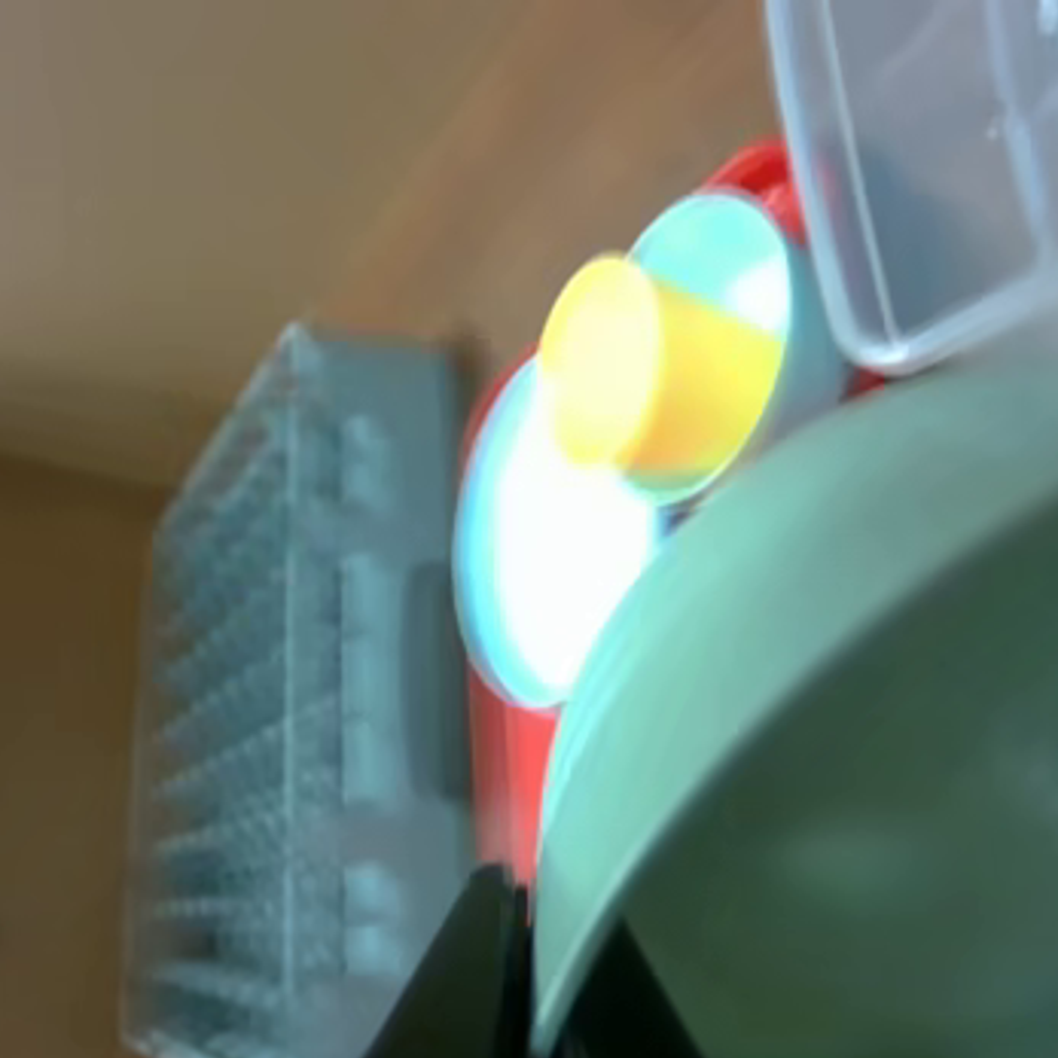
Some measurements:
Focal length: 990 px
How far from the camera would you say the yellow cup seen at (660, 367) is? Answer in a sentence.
The distance from the camera to the yellow cup seen at (660, 367) is 33.0 cm.
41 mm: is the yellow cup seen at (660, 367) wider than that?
Yes.
